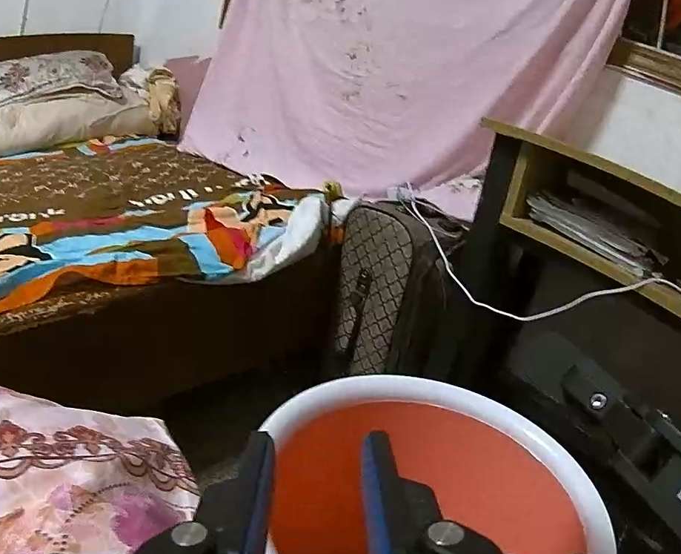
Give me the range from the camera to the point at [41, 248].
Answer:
69.1 centimeters
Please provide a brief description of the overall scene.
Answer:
The photograph shows a cluttered bedroom with a bed covered in a colourful patterned cloth on the left and a large pink cloth hanging in the background. A patterned suitcase stands between the bed and a wooden desk that holds a stack of papers. In the foreground, two dark gripper fingers extend in front of a round object with a red-orange surface and a white rim, beside a floral fabric.
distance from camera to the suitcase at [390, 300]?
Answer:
82.7 centimeters
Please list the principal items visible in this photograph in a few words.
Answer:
Bed, pillows, pink cloth, suitcase, desk, papers, white cable, round red-and-white object, gripper
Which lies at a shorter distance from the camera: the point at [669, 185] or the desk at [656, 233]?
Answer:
the desk at [656, 233]
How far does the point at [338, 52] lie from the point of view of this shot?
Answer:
127.3 centimeters
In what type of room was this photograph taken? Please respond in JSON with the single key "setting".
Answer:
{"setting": "bedroom"}
